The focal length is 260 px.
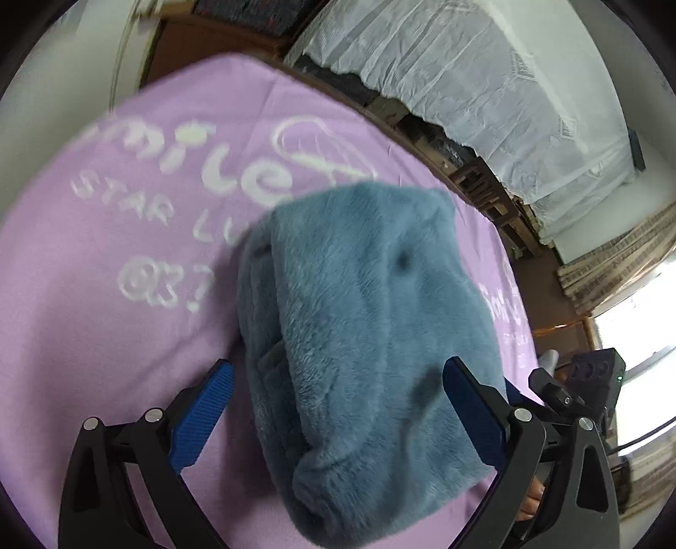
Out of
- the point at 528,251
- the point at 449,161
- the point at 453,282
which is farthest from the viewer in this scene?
the point at 528,251

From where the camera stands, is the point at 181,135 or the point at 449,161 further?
the point at 449,161

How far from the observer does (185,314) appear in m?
0.131

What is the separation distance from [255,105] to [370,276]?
297mm

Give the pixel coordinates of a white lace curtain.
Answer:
[486,85]

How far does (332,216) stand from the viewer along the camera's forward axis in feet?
0.407

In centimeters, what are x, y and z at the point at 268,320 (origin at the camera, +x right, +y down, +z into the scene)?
(-3.5, 1.7, 12.4)

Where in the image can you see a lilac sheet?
(106, 338)

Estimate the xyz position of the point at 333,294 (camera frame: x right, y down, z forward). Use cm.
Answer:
(-0.2, 0.3, 10.8)

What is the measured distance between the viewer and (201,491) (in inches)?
3.51

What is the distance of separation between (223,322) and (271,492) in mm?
106

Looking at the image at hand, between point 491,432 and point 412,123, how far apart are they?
1.370 metres

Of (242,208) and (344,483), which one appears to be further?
(242,208)

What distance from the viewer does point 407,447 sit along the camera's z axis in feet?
0.300

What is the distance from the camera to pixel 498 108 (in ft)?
2.701

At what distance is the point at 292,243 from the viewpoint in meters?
0.110

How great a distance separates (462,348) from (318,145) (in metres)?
0.296

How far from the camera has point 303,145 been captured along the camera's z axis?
28.1 cm

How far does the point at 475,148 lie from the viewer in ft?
3.397
